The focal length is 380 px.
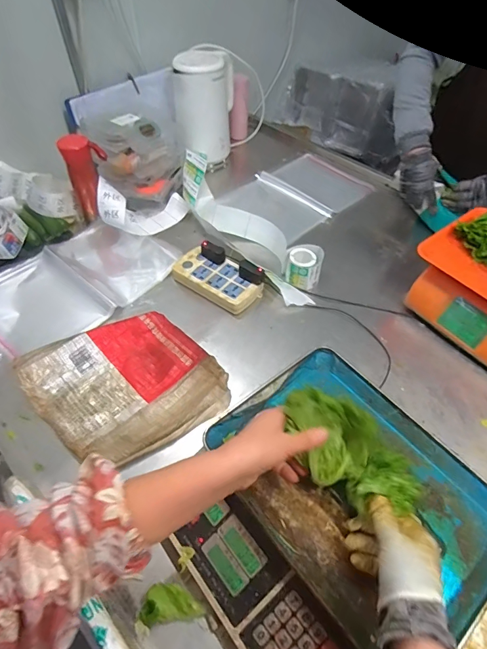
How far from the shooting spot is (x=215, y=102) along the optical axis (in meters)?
0.96

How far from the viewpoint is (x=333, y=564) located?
1.344 ft

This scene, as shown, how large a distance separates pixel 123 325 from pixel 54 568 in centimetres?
46.1

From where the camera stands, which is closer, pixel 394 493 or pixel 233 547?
pixel 394 493

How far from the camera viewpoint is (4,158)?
3.007ft

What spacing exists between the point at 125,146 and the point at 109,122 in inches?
2.13

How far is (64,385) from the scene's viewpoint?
636mm

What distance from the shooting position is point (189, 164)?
0.92 metres

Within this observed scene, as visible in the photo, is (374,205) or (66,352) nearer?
(66,352)

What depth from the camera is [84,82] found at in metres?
0.86

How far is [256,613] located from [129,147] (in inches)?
35.50

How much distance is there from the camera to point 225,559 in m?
0.45

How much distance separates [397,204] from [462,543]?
810 millimetres

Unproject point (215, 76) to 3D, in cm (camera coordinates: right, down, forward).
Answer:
(-6.8, -60.4, 92.3)

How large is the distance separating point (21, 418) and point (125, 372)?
17.0 centimetres

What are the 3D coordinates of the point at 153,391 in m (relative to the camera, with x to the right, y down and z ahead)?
(-0.151, 0.112, 0.639)

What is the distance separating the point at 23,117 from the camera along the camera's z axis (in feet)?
3.05

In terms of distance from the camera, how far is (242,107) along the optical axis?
3.628ft

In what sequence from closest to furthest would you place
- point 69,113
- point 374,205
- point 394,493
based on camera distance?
point 394,493
point 69,113
point 374,205

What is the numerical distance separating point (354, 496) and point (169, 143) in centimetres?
99.6

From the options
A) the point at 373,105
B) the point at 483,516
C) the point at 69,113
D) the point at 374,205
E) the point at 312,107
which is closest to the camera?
the point at 483,516

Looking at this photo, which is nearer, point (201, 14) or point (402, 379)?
point (402, 379)

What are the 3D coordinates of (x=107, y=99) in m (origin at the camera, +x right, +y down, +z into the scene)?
(-0.316, -0.525, 0.884)
